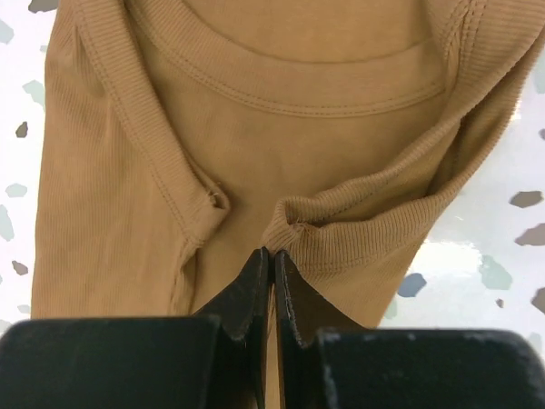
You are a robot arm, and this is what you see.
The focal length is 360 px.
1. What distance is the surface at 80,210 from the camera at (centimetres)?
18.9 centimetres
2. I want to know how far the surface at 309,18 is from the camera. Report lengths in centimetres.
16.2 centimetres
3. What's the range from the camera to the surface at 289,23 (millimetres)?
163 millimetres
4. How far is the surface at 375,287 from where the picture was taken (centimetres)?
17.9 centimetres
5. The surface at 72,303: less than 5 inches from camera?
no
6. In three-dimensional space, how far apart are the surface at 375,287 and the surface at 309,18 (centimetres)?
13.1 centimetres
